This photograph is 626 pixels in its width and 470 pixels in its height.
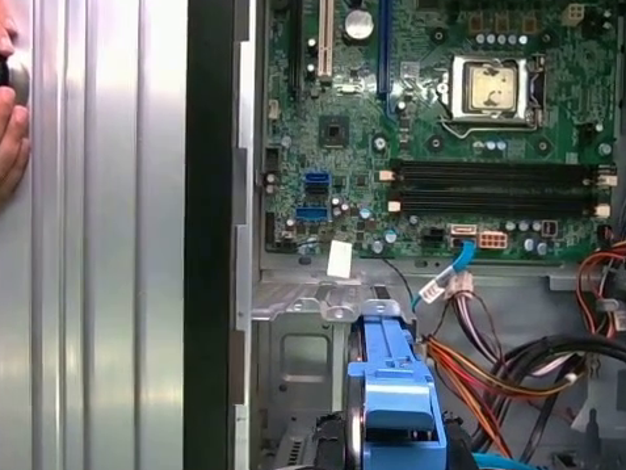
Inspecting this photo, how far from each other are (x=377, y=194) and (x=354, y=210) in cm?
1.9

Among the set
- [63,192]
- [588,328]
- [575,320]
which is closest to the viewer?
[588,328]

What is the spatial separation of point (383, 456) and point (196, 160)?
0.137 m

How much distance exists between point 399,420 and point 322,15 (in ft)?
0.987

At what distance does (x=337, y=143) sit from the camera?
1.196ft

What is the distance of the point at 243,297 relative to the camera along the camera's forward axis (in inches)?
8.66

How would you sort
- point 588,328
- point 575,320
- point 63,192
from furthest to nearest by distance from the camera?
point 63,192 > point 575,320 > point 588,328

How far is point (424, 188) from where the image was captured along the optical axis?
1.170 ft

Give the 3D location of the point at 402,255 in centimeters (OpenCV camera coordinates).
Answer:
(6.3, 1.4, 36.4)

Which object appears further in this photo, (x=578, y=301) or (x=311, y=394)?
(x=311, y=394)

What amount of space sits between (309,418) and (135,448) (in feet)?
0.441

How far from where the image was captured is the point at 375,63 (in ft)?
1.187

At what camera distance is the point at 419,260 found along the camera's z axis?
36.8 cm

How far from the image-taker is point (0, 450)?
404mm

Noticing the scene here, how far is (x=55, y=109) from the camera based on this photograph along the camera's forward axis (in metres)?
0.399

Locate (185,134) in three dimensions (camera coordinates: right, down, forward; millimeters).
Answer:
(-51, -40, 214)

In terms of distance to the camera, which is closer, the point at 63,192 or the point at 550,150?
the point at 550,150

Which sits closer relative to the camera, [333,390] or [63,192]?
[333,390]

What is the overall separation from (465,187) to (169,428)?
281 millimetres

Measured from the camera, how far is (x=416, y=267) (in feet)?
1.214

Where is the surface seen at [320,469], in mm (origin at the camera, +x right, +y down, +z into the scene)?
(2, 51, 111)

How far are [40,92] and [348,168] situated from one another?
23.8cm

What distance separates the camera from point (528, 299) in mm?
367
